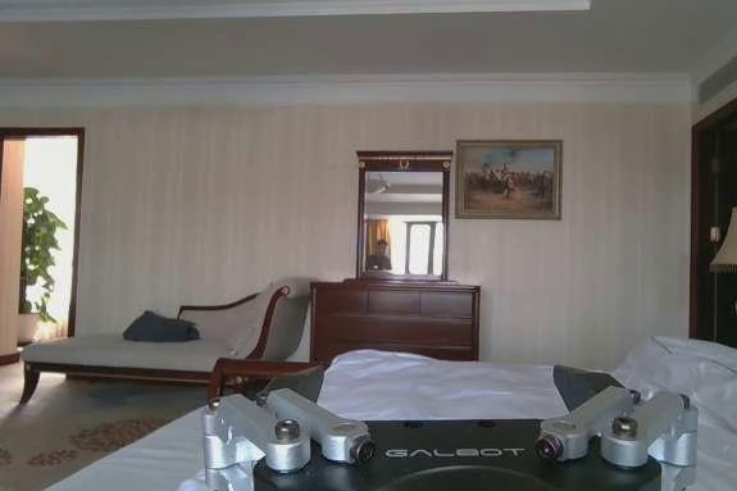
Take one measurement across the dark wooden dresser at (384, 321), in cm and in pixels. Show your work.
Actual size ≈ 108.8 cm
Edge pixels: (312, 321), (478, 321)
Size in pixels = 478 - 312 = 166 px
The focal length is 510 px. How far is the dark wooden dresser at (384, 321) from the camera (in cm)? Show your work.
Depth = focal length · actual size / size in pixels = 510 · 108.8 / 166 = 334.3 cm
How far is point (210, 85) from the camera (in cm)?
389.7
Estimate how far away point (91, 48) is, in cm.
339.6
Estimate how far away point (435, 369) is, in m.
1.56
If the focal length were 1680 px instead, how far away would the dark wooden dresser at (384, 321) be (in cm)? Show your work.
Depth = focal length · actual size / size in pixels = 1680 · 108.8 / 166 = 1101.1 cm
